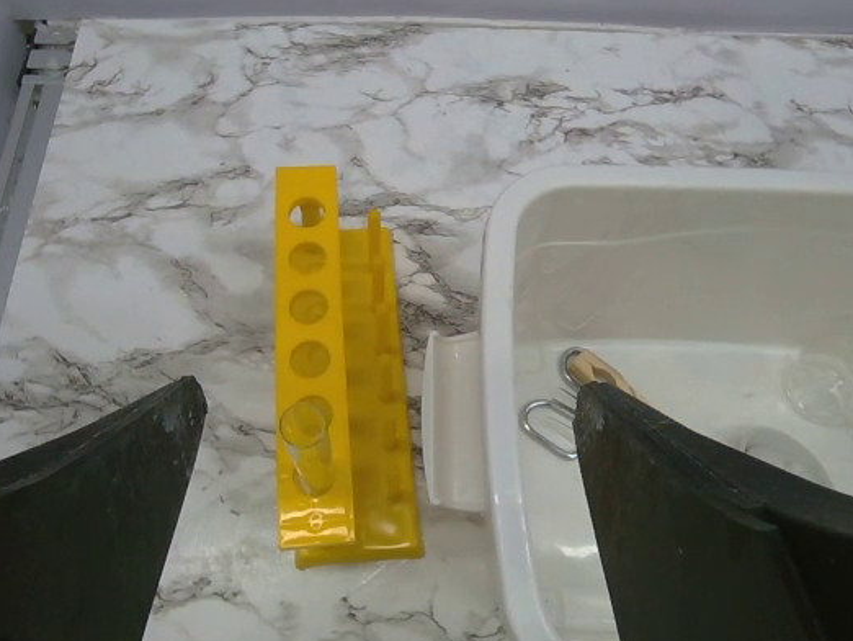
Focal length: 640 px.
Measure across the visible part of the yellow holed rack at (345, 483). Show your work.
True size ≈ 24.5 cm
Opposite edges: (315, 168), (353, 562)
Apparent size = √((353 - 315)² + (562 - 168)²) = 396 px
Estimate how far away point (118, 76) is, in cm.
54.5
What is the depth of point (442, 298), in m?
0.473
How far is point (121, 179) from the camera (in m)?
0.502
